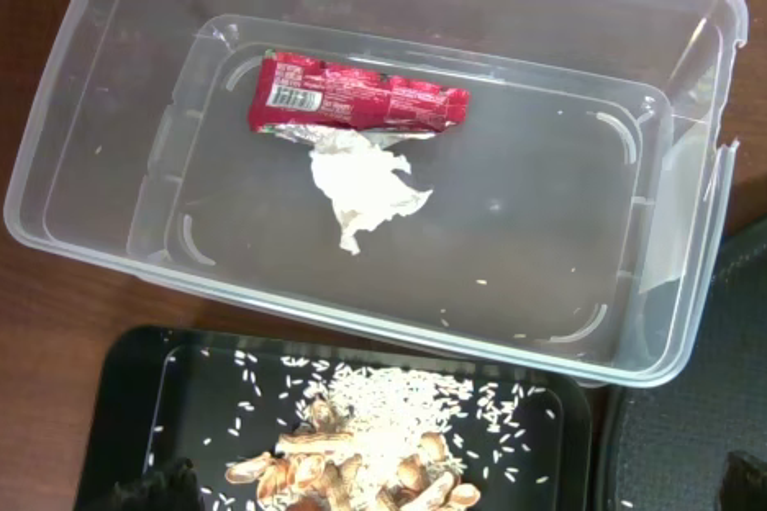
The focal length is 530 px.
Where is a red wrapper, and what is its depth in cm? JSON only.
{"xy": [315, 92], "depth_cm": 34.4}
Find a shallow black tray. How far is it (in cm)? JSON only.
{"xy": [176, 387], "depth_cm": 33.3}
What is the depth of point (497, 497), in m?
0.307
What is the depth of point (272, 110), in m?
0.345
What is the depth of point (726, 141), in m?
0.334
